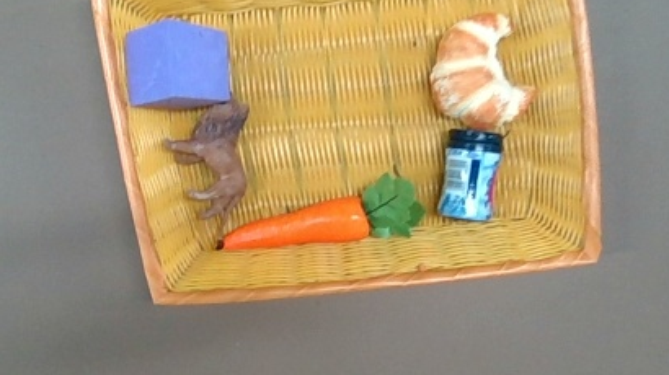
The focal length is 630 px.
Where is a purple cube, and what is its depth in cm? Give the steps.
Position in the image: (177, 61)
Edge pixels: (126, 64), (229, 64)
Size in the image = 229 − 126 = 103 px
Physical size ≈ 8.4 cm
Depth = focal length × physical size ÷ size in the image = 630 × 8.4 ÷ 103 = 51.4 cm
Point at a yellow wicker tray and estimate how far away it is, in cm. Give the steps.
Position in the image: (333, 25)
Edge pixels: (118, 142), (593, 87)
Size in the image = √((593 − 118)² + (142 − 87)²) = 478 px
Physical size ≈ 39.7 cm
Depth = focal length × physical size ÷ size in the image = 630 × 39.7 ÷ 478 = 52.3 cm
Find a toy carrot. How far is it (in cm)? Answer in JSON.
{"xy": [384, 211], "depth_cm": 56.3}
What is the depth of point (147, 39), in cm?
50.4
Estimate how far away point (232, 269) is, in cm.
57.1
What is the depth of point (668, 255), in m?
0.592
